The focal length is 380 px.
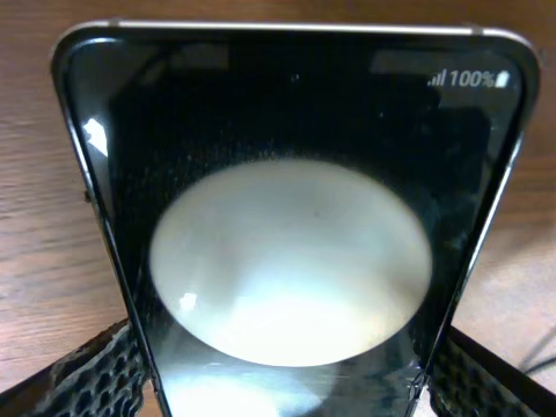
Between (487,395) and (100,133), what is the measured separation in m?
0.087

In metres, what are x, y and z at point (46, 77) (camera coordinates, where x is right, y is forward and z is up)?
(-0.067, 0.112, 0.038)

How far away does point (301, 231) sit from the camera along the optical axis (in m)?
0.075

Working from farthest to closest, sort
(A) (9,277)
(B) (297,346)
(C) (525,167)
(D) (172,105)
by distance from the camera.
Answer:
1. (C) (525,167)
2. (A) (9,277)
3. (B) (297,346)
4. (D) (172,105)

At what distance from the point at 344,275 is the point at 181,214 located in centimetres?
3.5

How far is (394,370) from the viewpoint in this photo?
0.297 feet

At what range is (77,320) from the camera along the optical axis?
15.4cm

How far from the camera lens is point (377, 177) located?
2.77 inches

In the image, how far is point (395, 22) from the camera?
0.404ft

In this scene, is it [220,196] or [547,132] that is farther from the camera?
[547,132]

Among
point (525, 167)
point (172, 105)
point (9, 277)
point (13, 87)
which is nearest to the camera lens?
point (172, 105)

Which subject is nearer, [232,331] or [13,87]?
[232,331]

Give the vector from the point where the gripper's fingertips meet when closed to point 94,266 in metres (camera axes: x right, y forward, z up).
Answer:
(-0.072, 0.049, 0.012)

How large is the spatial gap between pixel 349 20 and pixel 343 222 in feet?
0.259

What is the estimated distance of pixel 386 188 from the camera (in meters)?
0.071

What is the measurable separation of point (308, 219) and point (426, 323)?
39 millimetres

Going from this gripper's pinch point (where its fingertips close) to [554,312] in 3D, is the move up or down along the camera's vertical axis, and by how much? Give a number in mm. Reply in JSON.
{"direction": "down", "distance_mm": 30}

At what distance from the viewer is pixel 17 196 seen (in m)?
0.126

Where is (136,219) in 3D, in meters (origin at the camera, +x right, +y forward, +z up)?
(-0.028, 0.075, -0.002)

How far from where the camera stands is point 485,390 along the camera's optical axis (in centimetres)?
7.0

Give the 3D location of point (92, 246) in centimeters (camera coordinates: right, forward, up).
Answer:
(-6.8, 14.0, -1.4)

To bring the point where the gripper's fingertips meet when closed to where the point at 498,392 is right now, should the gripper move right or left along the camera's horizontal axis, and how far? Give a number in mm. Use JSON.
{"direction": "right", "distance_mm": 37}

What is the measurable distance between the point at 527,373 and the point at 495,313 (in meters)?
0.082

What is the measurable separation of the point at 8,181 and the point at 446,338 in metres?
0.137

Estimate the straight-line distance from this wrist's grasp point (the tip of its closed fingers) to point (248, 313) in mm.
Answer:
19

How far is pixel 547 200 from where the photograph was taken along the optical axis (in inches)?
6.92

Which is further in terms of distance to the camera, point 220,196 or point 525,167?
point 525,167
